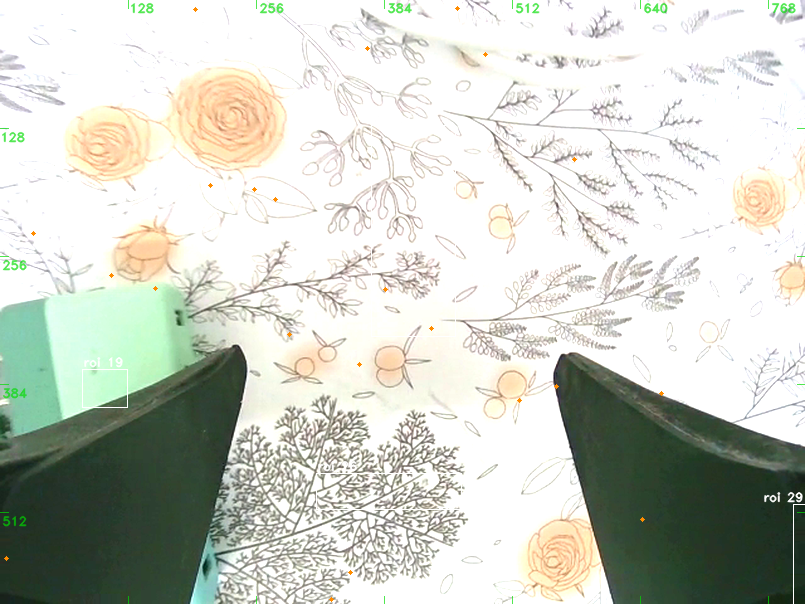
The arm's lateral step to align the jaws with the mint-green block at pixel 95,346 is 0.09 m left.
